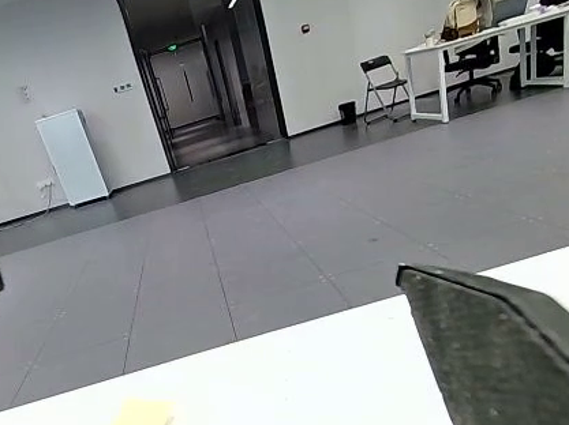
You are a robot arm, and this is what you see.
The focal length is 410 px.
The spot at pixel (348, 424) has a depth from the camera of 26 centimetres.
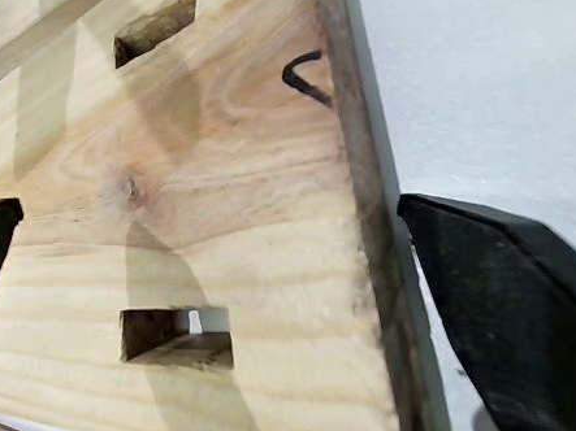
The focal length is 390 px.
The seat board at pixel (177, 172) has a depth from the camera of 11 centimetres.
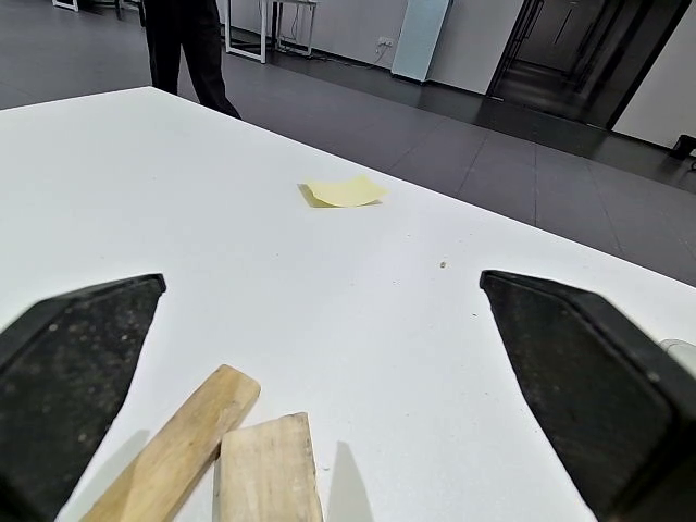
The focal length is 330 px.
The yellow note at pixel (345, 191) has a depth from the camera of 35 centimetres.
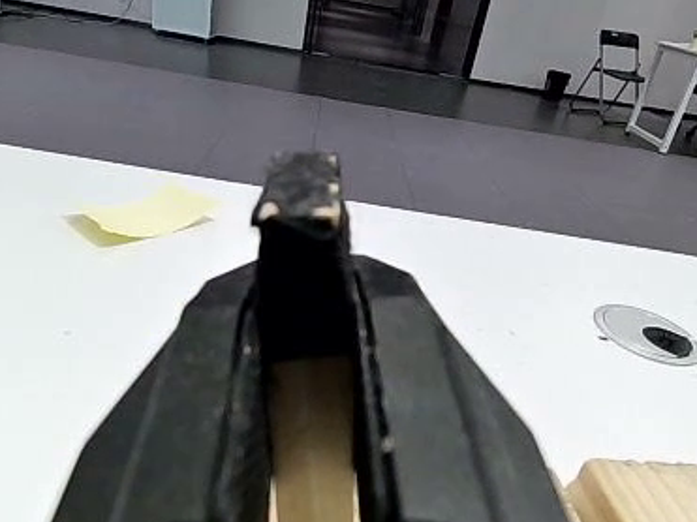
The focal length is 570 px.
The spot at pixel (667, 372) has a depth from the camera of 31 centimetres.
